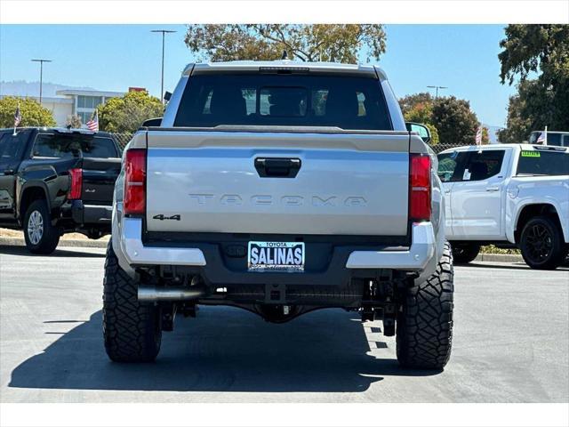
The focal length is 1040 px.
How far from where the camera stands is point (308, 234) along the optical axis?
6.49 meters

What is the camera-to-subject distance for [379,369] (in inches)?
293

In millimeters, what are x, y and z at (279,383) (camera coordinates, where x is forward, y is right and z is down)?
(6875, -32, 1123)

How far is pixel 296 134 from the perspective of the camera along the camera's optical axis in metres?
6.49

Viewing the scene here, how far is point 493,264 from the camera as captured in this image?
17.7 metres

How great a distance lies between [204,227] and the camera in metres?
6.46

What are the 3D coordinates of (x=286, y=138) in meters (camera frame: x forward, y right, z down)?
(6.48, 0.01, -0.47)

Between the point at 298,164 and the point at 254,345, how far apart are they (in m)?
2.43

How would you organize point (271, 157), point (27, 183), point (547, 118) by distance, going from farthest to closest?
point (547, 118), point (27, 183), point (271, 157)

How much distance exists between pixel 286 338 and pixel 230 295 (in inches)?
86.8

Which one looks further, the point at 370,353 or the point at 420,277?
the point at 370,353

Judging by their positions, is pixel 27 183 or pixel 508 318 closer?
pixel 508 318

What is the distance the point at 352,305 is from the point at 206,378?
3.64 feet

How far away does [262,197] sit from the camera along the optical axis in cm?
643

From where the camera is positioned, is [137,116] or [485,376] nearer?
[485,376]

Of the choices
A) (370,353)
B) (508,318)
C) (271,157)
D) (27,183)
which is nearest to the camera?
(271,157)

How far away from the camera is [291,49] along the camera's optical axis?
45.9 metres

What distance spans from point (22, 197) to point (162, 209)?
10529 millimetres

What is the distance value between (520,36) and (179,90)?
3677cm

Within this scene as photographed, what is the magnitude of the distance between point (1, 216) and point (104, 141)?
6.73ft

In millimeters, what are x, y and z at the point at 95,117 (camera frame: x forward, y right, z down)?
(33562, -6083, -3077)

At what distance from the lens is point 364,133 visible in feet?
21.2

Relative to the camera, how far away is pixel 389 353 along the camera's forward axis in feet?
26.7
